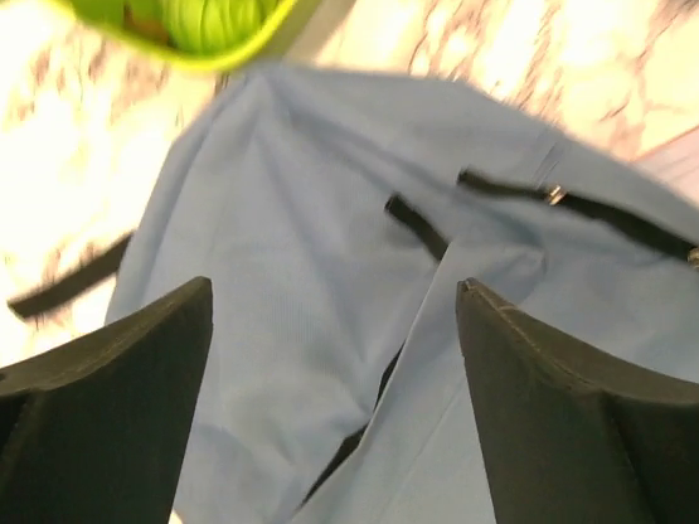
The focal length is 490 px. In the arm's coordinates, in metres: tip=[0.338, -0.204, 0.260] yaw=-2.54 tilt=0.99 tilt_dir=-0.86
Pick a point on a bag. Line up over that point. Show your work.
Bag: pixel (561, 386)
Where the gripper would land: (380, 285)
Gap right in the picture ≈ 0.049 m
Gap up in the picture ≈ -0.013 m
Picture right, in the arm's axes = (cos(yaw), sin(yaw)) = (cos(-2.54), sin(-2.54)) = (-0.824, -0.566)
Picture up, in the arm's axes = (-sin(yaw), cos(yaw)) = (0.566, -0.824)
Move = gap right × picture right + gap up × picture up = 0.049 × (-0.824, -0.566) + (-0.013) × (0.566, -0.824) = (-0.048, -0.017) m
Goal = tip + move = (0.338, -0.204) + (-0.048, -0.017) = (0.290, -0.221) m
Length of the move = √((-0.048)² + (-0.017)²) = 0.051 m
Already lined up (within 0.02 m)? 0.051 ≥ 0.02, so no
